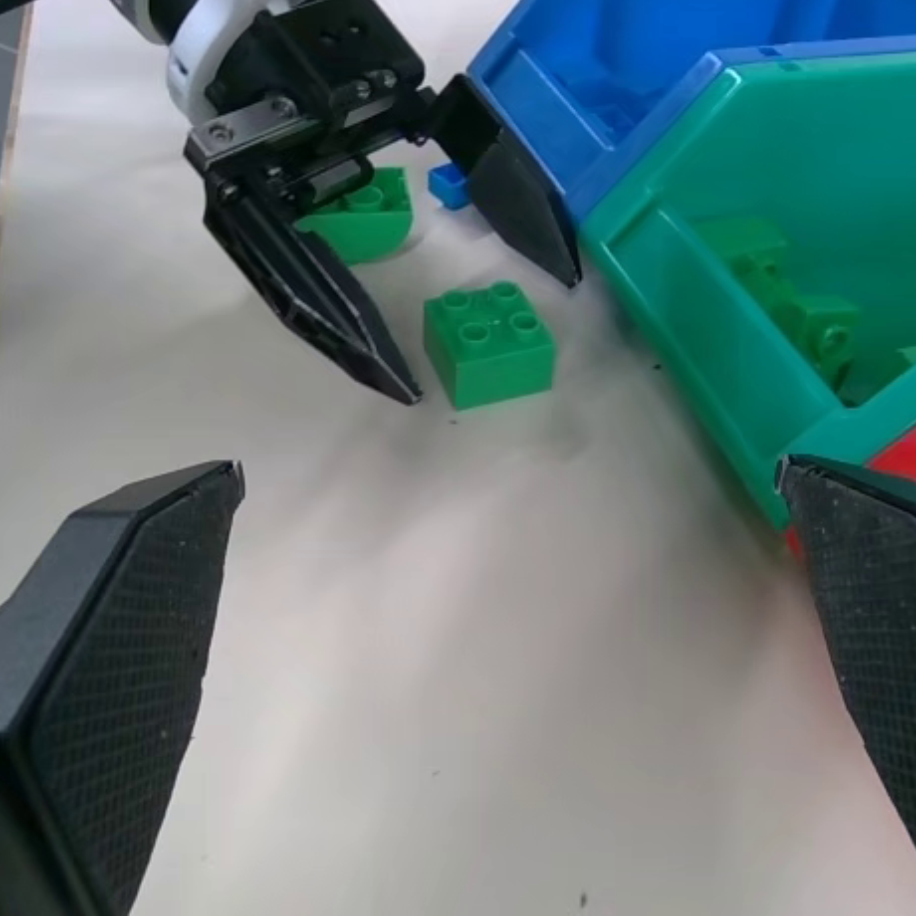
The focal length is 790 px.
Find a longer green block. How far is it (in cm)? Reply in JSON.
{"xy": [353, 212], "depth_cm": 26.0}
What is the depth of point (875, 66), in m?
0.23
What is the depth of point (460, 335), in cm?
22.4
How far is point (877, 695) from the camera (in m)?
0.08
